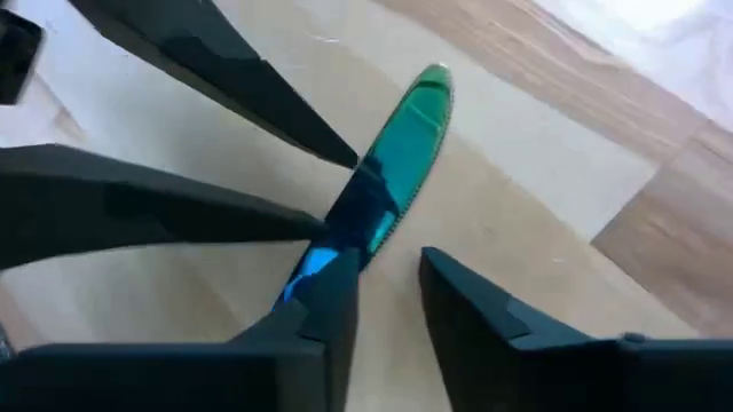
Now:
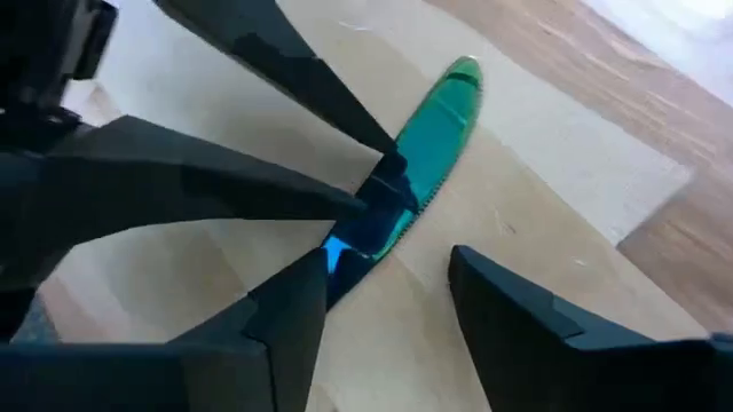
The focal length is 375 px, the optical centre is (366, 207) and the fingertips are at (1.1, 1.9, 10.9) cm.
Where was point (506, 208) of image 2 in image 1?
[481, 210]
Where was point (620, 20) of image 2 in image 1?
[580, 24]
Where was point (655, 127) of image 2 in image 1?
[619, 126]
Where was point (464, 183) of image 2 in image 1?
[441, 187]
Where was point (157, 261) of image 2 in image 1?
[137, 286]
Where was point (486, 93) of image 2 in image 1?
[457, 99]
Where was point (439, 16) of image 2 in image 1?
[406, 25]
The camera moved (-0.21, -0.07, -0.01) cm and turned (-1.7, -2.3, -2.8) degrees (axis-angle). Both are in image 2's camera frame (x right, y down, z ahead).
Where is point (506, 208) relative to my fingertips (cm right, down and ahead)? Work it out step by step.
In image 1: (481, 210)
Lens distortion: small
Corrected for the turn = (481, 210) rotated by (1.7, 2.3, 2.8) degrees = (498, 205)
Parallax in x = 498 - 506 = -8 px, too small to triangulate
Depth by eye ≈ 11.1 cm
Right of the camera = (x - centre x) × depth / focal length = (506 - 366) × 11.1 / 375 = 4.1 cm
Down from the camera = (y - centre y) × depth / focal length = (208 - 207) × 11.1 / 375 = 0.0 cm
From the fingertips = (right, down, depth) - fingertips = (4.1, 0.0, 11.1) - (1.1, 1.9, 10.9) = (3.0, -1.9, 0.2) cm
Is that point where the fingertips would close? maybe
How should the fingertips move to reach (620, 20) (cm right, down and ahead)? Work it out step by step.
In image 1: (580, 24)
Lens distortion: small
Corrected for the turn = (580, 24) rotated by (1.7, 2.3, 2.8) degrees = (613, 17)
Parallax in x = 613 - 620 = -7 px, too small to triangulate
Depth by eye ≈ 10.8 cm
Right of the camera = (x - centre x) × depth / focal length = (620 - 366) × 10.8 / 375 = 7.3 cm
Down from the camera = (y - centre y) × depth / focal length = (20 - 207) × 10.8 / 375 = -5.4 cm
From the fingertips = (right, down, depth) - fingertips = (7.3, -5.4, 10.8) - (1.1, 1.9, 10.9) = (6.2, -7.3, -0.1) cm
Is that point where the fingertips would close? no
